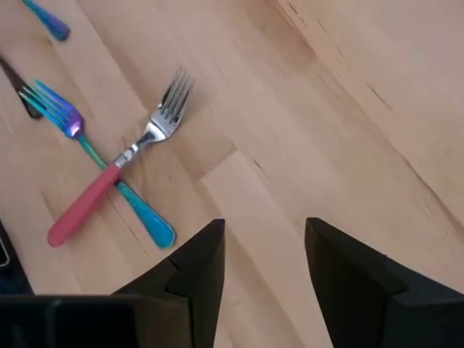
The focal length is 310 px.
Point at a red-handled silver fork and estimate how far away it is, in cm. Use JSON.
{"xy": [165, 119], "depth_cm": 26.3}
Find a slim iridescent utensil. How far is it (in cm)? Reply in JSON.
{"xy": [43, 98], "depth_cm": 29.9}
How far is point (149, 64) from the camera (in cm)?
28.0
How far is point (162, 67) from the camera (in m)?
0.275
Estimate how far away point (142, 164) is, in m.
0.269
